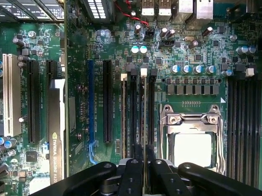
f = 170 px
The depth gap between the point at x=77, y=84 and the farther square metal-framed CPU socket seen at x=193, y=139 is 4.8 centimeters.
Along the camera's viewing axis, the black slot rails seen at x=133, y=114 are 18.6 centimeters out.
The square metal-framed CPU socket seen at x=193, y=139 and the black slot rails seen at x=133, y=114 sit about 7.4 centimeters from each other.
